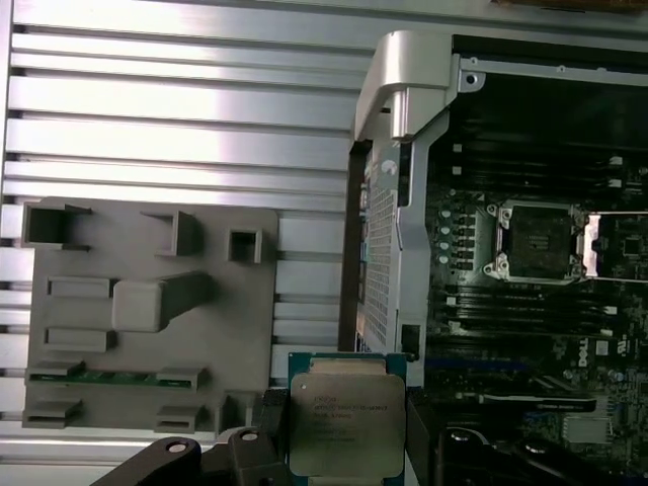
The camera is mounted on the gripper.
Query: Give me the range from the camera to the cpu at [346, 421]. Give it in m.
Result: 0.147 meters
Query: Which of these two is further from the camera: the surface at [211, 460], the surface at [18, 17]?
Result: the surface at [18, 17]
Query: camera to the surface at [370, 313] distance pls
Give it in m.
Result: 0.300 meters
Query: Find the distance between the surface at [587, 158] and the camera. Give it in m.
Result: 0.370 meters
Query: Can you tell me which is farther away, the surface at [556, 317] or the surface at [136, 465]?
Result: the surface at [556, 317]
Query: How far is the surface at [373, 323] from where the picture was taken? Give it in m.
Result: 0.284 meters
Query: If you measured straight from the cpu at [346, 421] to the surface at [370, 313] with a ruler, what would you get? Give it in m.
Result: 0.156 meters
